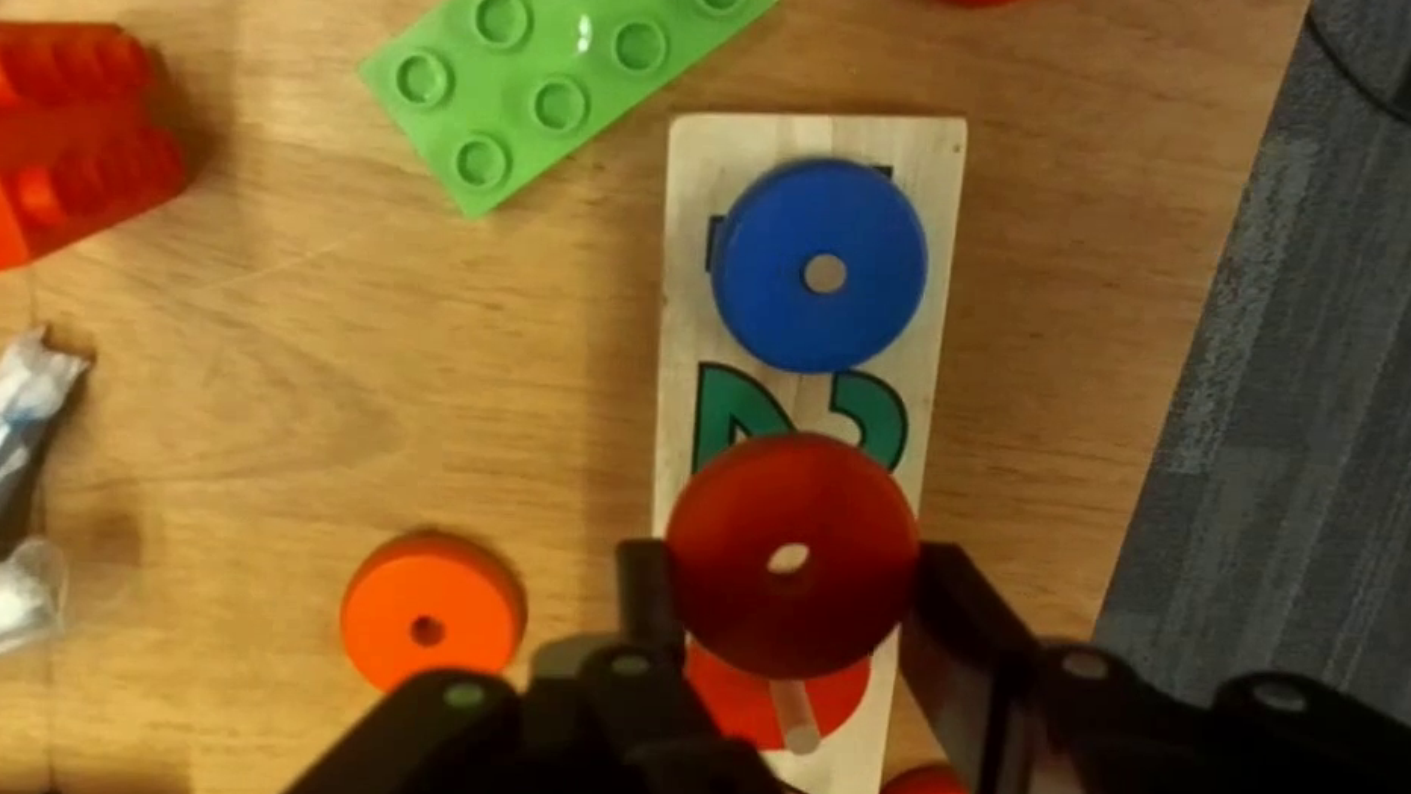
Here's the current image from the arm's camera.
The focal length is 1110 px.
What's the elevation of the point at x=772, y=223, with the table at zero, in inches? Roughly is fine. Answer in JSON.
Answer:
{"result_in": 1}
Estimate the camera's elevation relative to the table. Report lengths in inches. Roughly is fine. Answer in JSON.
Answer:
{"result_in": 9}
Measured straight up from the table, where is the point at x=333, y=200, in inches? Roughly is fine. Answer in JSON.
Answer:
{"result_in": 0}
